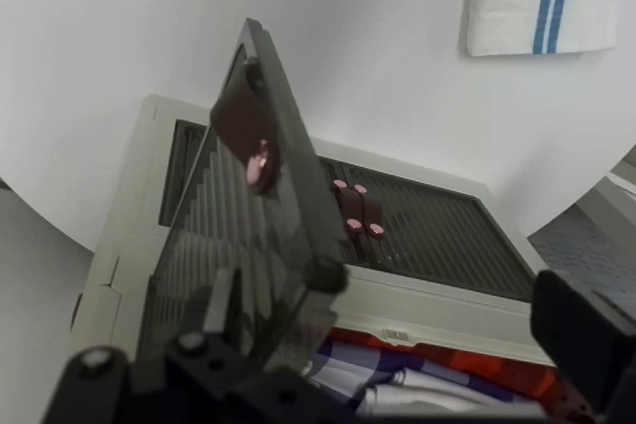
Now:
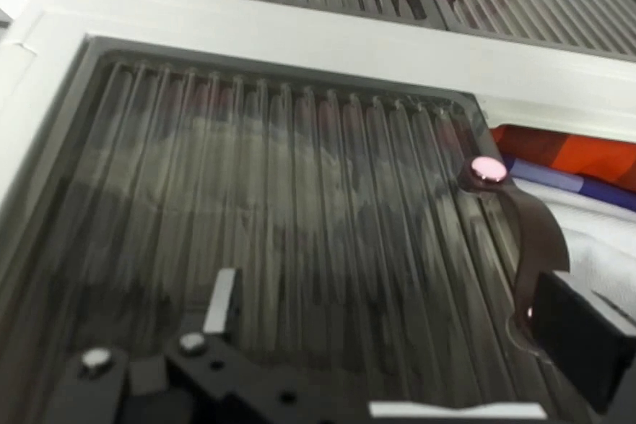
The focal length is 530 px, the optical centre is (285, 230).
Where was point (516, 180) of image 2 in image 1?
[426, 375]
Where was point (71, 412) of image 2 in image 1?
on the gripper
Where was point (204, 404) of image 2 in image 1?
on the gripper
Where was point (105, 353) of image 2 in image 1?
on the gripper
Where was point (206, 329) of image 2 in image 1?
on the gripper
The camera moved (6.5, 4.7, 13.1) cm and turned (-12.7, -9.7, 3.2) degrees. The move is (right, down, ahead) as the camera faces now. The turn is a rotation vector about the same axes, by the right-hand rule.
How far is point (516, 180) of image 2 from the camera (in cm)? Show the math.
Match in image 1: (426, 375)
Lens distortion: small
Corrected for the turn = (426, 375) rotated by (12.7, 9.7, -3.2) degrees = (526, 248)
Disparity in y = 248 - 180 = 68 px
Pixels from centre = 248 - 230 = 18 px
Depth = (focal length · move down - pixels from centre · move ahead) / disparity = (530 · 4.7 - 18 · 13.1) / 68 = (2491 - 235.8) / 68 = 2255.2 / 68 = 33.2 cm
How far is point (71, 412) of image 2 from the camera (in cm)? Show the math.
Match in image 1: it moves with the camera, so can't triangulate
Depth ≈ 9.3 cm
